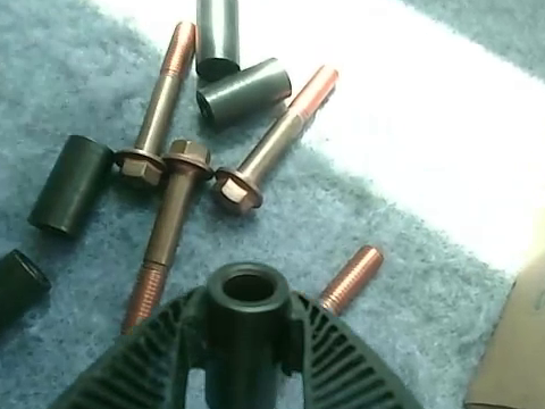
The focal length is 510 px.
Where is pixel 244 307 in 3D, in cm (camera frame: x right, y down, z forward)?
(-0.6, 2.2, 11.0)

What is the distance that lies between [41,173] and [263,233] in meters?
0.084

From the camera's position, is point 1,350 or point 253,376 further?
point 1,350

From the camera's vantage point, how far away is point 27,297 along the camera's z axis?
16.4 cm

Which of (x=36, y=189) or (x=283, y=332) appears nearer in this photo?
(x=283, y=332)

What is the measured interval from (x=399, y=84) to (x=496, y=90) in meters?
0.043

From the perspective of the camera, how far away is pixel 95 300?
0.175 metres

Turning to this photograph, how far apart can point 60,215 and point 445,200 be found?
14.1cm

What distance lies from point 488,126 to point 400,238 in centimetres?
6.5

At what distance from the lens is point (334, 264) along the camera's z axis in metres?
0.188

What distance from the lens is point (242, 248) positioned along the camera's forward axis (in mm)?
186

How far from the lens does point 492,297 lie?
190 millimetres

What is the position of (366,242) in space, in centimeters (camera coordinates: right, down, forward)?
(3.5, 1.4, 19.2)

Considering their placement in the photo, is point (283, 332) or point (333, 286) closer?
point (283, 332)

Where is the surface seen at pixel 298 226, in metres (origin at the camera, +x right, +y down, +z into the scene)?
(0.010, 0.008, 0.191)

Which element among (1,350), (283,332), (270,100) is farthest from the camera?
(270,100)

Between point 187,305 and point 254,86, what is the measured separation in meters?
0.102

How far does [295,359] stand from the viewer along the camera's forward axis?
0.113 metres

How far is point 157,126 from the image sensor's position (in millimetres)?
188

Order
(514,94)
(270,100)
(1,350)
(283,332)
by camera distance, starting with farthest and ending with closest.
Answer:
(514,94), (270,100), (1,350), (283,332)

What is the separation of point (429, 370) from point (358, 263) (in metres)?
0.044

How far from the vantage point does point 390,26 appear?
0.740 feet

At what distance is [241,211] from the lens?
18.2 centimetres
